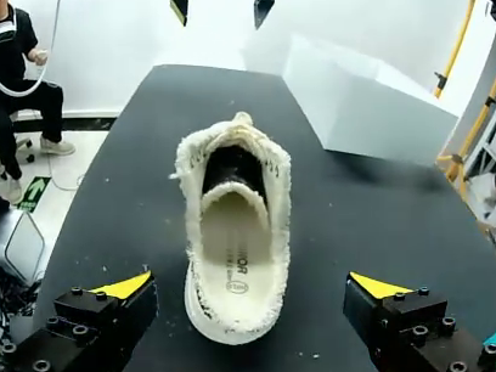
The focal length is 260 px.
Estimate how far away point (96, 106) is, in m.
1.536
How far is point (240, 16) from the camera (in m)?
1.223
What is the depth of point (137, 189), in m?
0.281
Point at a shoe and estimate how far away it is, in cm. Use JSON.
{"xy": [231, 168], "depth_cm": 23.3}
